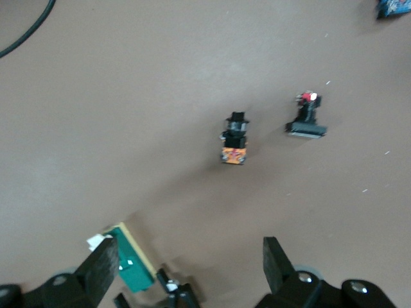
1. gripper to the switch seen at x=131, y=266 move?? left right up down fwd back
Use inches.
Your fingertips get to the switch seen at x=131, y=266 if you move the hand 4.5 inches to the left, 6.2 inches down and 9.4 inches forward.
